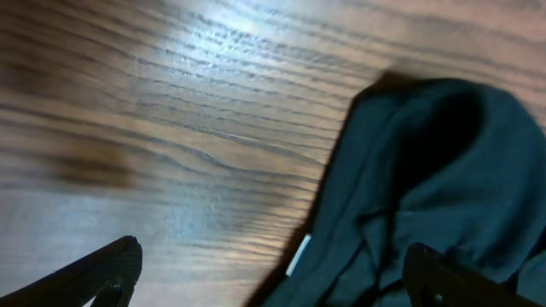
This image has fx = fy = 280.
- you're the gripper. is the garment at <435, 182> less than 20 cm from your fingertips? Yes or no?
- yes
